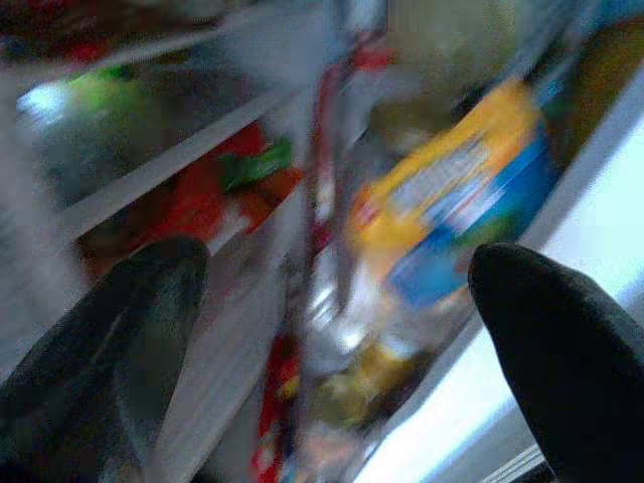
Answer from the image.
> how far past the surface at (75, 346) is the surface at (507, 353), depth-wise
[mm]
It's 30 millimeters deeper.
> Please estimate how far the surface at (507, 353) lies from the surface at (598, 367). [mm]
approx 26 millimeters
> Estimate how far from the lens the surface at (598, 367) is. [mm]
64 millimeters.
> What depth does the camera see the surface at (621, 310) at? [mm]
Roughly 67 millimeters.
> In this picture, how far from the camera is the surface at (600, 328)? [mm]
About 64 millimeters from the camera.
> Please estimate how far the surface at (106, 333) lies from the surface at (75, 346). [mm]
Somewhere around 4 millimeters.
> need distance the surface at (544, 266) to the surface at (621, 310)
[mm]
Just about 15 millimeters.
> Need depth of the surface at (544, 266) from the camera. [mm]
Around 78 millimeters.
